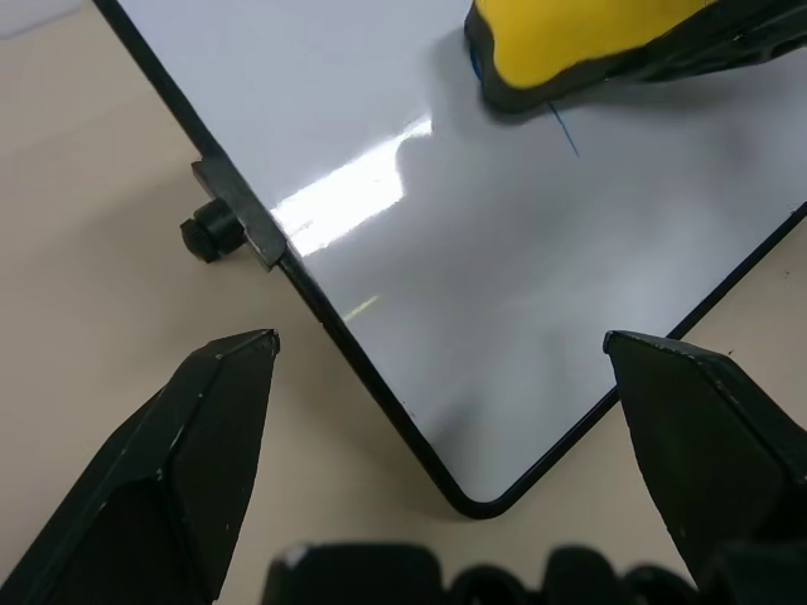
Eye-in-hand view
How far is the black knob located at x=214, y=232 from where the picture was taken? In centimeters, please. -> I'd estimate 12.3 centimeters.
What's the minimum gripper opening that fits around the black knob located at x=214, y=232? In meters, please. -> Maybe 0.015 meters.
